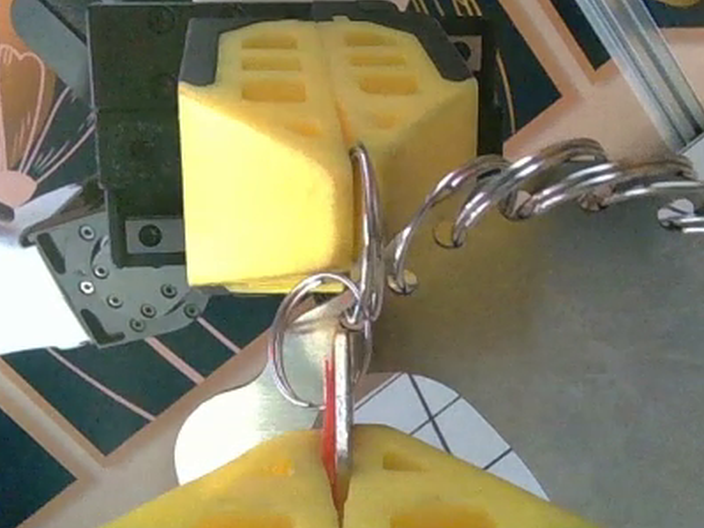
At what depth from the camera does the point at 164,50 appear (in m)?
0.155

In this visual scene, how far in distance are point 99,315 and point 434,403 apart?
460 mm

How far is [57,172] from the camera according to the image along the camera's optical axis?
704 mm

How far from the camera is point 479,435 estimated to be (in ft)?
1.993

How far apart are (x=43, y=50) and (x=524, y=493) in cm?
23.1

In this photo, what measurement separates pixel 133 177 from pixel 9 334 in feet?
0.537

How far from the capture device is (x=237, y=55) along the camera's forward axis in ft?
0.398

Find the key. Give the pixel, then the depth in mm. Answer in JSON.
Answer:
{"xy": [334, 431], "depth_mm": 84}

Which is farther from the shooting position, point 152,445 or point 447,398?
point 152,445

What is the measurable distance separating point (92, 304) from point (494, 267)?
20.3 cm

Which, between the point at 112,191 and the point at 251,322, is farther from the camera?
the point at 251,322

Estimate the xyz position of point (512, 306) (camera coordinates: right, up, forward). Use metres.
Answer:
(0.026, -0.007, 0.115)

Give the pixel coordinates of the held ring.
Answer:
[371,202]

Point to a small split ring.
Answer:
(313, 316)

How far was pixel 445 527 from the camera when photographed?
0.073 metres

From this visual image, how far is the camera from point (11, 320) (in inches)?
11.34

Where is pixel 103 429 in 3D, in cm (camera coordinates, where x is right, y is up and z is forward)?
(-28.5, -18.9, 80.0)

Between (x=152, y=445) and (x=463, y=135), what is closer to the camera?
(x=463, y=135)

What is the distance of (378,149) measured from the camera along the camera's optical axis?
0.097 m

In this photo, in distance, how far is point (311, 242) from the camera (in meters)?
0.099
